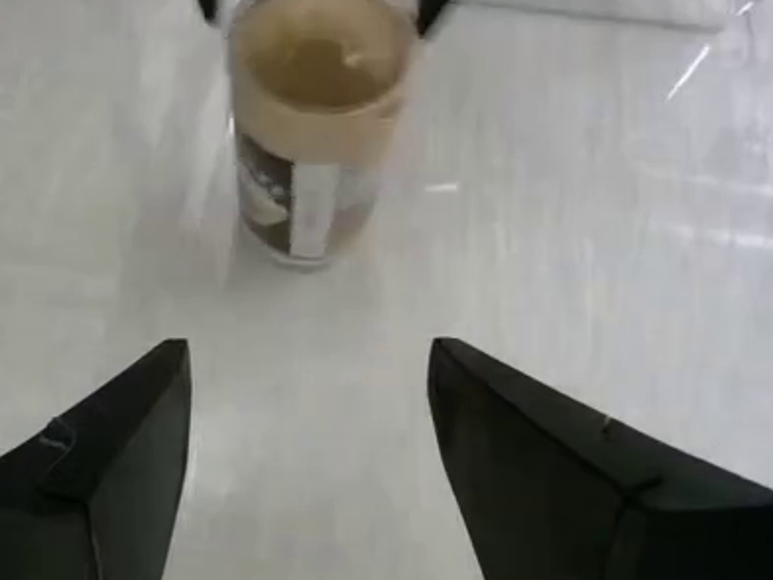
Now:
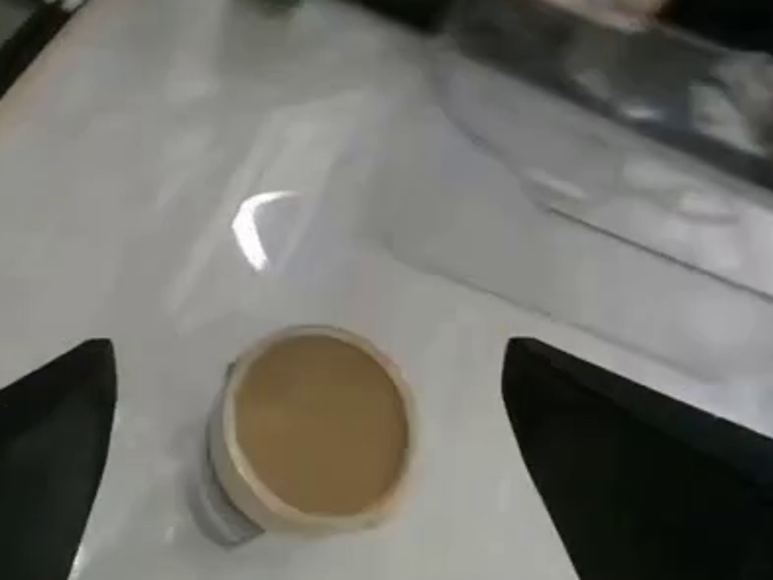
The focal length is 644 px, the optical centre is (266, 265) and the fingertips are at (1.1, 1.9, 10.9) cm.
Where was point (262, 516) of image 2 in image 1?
[292, 146]
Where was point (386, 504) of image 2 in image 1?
[398, 88]
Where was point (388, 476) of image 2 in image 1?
[395, 66]
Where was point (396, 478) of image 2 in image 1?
[402, 70]
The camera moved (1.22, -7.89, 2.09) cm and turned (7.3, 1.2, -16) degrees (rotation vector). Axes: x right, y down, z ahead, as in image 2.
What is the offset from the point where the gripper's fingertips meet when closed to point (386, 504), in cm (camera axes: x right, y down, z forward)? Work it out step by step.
Same point in image 1: (398, 88)
Lens distortion: small
With the camera's turn undone = (398, 88) rotated by (-7.3, -1.2, 16) degrees = (413, 213)
Parallax in y = 213 − 504 = -291 px
Pixels from centre = 213 − 265 = -52 px
Depth = (focal length × move down − pixels from centre × move ahead) ÷ parallax = (644 × (-7.89) − (-52) × 2.09) ÷ (-291) = (-5081.16 − (-108.68)) ÷ (-291) = -4972.48 ÷ (-291) = 17.1 cm
Right of the camera = (x − centre x) × depth ÷ focal length = (386 − 266) × 17.1 ÷ 644 = 3.2 cm
Down from the camera = (y − centre y) × depth ÷ focal length = (504 − 265) × 17.1 ÷ 644 = 6.3 cm
Offset = (right, down, depth) − fingertips = (3.2, 6.3, 17.1) − (1.1, 1.9, 10.9) = (2.1, 4.4, 6.2) cm
Would closing now pinch that exact spot? no
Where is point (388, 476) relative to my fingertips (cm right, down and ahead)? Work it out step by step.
Same point in image 1: (395, 66)
Lens distortion: small
With the camera's turn undone = (395, 66) rotated by (-7.3, -1.2, 16) degrees = (415, 192)
Parallax in y = 192 − 476 = -284 px
Pixels from centre = 192 − 265 = -73 px
Depth = (focal length × move down − pixels from centre × move ahead) ÷ parallax = (644 × (-7.89) − (-73) × 2.09) ÷ (-284) = (-5081.16 − (-152.57)) ÷ (-284) = -4928.59 ÷ (-284) = 17.4 cm
Right of the camera = (x − centre x) × depth ÷ focal length = (388 − 266) × 17.4 ÷ 644 = 3.3 cm
Down from the camera = (y − centre y) × depth ÷ focal length = (476 − 265) × 17.4 ÷ 644 = 5.7 cm
Offset = (right, down, depth) − fingertips = (3.3, 5.7, 17.4) − (1.1, 1.9, 10.9) = (2.2, 3.8, 6.5) cm
Would closing now pinch that exact spot? no
